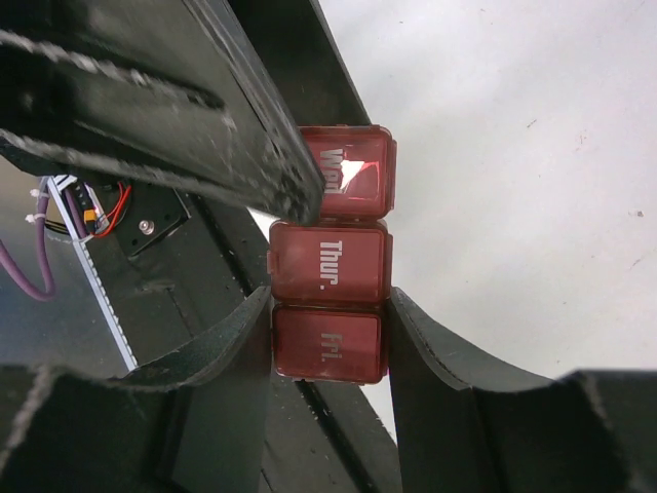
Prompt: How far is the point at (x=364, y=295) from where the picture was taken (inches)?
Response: 5.2 inches

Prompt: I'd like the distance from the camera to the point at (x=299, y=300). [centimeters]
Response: 13.6 centimeters

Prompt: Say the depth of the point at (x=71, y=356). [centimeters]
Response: 38.0 centimeters

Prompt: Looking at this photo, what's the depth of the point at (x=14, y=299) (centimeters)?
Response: 40.9 centimeters

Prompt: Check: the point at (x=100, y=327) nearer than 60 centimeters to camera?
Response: yes

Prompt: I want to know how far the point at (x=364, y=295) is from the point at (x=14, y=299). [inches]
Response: 17.3 inches

